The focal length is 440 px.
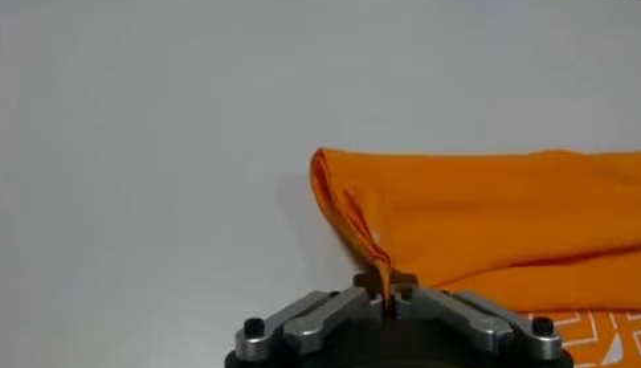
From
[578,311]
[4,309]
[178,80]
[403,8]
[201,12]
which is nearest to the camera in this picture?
[4,309]

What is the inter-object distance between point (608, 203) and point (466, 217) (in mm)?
112

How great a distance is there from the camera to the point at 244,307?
214 millimetres

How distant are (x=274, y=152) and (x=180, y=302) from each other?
11.1 cm

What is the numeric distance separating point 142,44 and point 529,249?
0.309 metres

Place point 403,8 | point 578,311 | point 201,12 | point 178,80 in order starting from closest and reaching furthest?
point 578,311 < point 178,80 < point 201,12 < point 403,8

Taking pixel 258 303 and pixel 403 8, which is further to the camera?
pixel 403 8

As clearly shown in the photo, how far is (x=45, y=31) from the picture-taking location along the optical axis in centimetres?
33.0

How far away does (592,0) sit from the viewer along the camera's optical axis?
0.578 metres

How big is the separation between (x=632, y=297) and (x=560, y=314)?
50 mm

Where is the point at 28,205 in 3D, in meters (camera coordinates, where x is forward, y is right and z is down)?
(0.234, -0.148, 0.011)

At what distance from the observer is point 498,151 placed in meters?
0.319

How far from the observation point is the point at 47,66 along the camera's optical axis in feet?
0.999

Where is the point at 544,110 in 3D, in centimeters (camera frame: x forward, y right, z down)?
(36.7, 19.9, -6.5)

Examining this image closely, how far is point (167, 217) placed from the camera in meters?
0.241

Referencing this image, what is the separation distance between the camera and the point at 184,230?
237 mm

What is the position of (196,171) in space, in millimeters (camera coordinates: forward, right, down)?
(264, -72, -8)

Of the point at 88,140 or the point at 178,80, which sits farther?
the point at 178,80

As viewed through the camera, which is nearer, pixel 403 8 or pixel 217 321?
pixel 217 321

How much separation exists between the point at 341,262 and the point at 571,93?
308 mm

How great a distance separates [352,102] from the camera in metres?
0.331

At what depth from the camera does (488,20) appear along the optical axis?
0.471 meters

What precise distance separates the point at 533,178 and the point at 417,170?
0.086 m
